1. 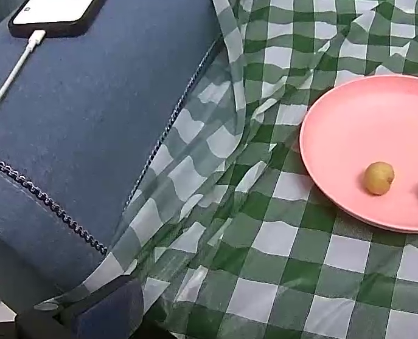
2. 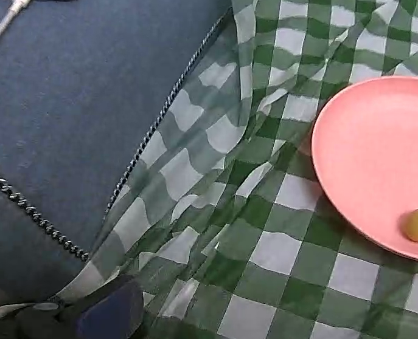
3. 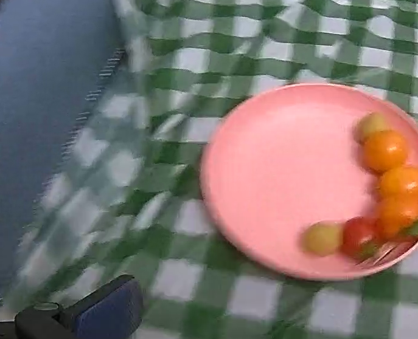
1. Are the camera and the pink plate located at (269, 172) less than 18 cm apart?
no
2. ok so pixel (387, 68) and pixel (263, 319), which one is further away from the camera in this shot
pixel (387, 68)
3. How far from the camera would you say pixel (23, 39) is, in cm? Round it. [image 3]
33 cm
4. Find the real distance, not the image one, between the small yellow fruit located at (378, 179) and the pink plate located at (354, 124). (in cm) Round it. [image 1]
8 cm
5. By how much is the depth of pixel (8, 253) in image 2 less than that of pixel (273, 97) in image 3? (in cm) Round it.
18 cm
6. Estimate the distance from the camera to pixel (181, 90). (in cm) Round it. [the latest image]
45 cm
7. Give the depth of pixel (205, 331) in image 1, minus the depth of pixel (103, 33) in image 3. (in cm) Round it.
-9 cm
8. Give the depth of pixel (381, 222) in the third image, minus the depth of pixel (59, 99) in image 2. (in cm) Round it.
5 cm
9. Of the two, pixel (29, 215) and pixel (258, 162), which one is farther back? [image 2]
pixel (258, 162)
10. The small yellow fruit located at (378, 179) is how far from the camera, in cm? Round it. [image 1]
36 cm
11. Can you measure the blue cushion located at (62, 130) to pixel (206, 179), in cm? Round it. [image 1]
14 cm
